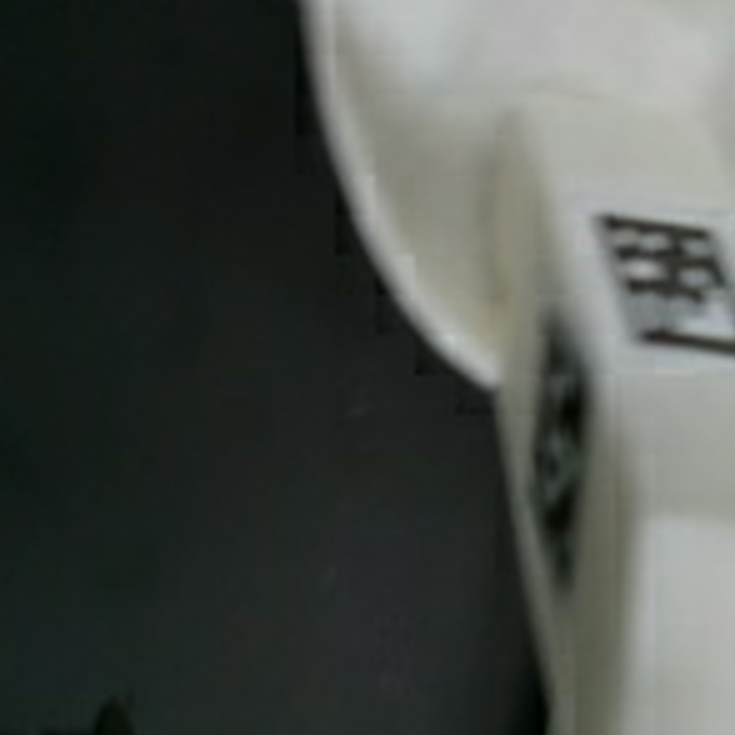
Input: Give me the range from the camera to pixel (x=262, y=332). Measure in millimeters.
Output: approximately 181 millimeters
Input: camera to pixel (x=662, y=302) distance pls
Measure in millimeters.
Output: approximately 114 millimeters
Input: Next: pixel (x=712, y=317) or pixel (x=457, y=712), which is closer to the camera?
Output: pixel (x=712, y=317)
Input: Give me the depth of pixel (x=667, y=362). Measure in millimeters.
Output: approximately 107 millimeters
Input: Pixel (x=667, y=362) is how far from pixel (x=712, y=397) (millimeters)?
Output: approximately 6 millimeters
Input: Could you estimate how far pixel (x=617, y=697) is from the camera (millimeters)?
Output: approximately 97 millimeters
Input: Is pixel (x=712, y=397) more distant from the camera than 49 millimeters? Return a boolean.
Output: true
